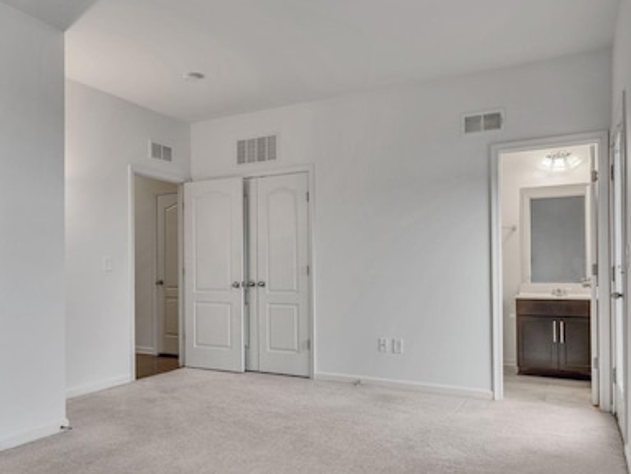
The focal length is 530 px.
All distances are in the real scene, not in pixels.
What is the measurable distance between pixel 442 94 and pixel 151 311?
4.43 meters

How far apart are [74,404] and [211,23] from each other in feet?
10.2

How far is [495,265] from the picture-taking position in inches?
174

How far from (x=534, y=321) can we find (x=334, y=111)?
9.36 feet

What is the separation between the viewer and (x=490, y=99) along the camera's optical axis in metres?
4.58

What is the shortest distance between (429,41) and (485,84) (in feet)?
2.83

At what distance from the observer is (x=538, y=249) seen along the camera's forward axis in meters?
5.59

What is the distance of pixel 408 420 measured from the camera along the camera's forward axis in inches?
148

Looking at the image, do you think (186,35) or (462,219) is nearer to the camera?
(186,35)

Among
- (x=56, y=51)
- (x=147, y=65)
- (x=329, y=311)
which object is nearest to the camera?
(x=56, y=51)

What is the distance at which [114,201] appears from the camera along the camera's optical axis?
4.92 metres

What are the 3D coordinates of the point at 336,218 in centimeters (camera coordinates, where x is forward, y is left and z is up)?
(514, -19, 18)

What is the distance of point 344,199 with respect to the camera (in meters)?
5.11

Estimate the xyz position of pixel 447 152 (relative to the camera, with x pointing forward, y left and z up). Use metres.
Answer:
(4.69, -1.15, 0.73)

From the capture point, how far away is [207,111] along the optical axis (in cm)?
556

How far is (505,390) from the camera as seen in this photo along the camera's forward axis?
4.66 m

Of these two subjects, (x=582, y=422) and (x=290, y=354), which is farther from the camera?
(x=290, y=354)

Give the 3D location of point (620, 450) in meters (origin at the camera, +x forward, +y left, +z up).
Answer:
(3.15, -1.81, -1.27)

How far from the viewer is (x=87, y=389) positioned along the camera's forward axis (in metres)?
4.51

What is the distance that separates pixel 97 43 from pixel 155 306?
12.3ft

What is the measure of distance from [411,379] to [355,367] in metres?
0.55

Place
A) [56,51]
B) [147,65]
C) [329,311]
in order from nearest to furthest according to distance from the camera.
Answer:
1. [56,51]
2. [147,65]
3. [329,311]

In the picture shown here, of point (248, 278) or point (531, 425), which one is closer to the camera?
point (531, 425)
